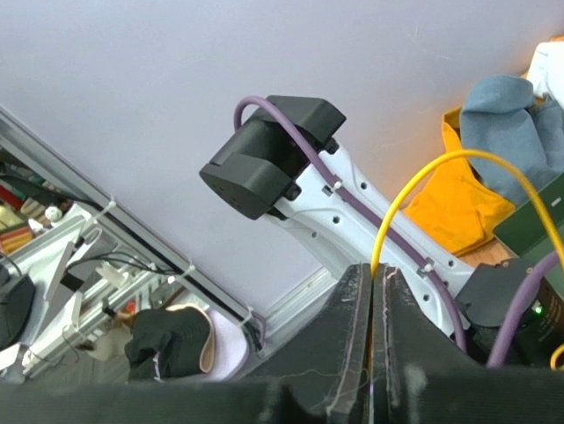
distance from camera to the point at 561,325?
~0.351 meters.

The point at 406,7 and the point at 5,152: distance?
~0.579 meters.

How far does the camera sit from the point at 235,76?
~0.807 meters.

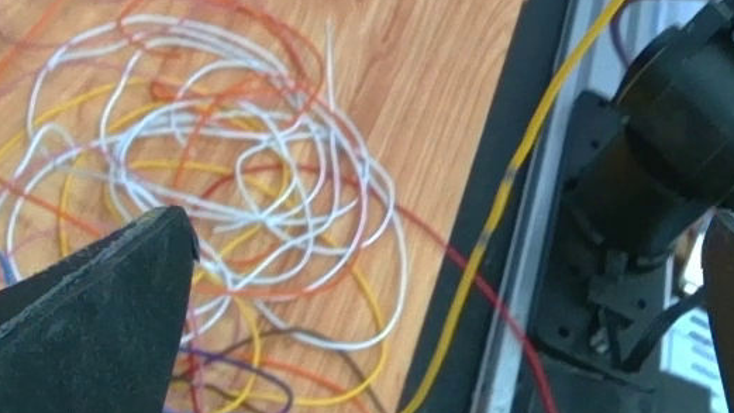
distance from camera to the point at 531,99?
~0.559 meters.

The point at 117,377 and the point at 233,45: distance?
~0.377 meters.

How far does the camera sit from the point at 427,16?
~0.563 meters.

